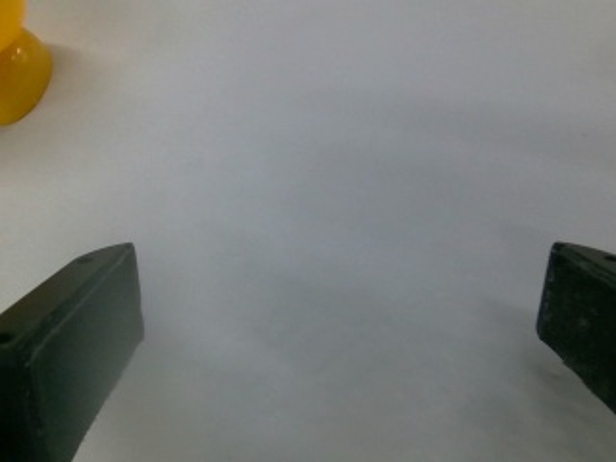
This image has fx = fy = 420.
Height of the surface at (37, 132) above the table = 0.0 cm
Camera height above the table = 11.8 cm
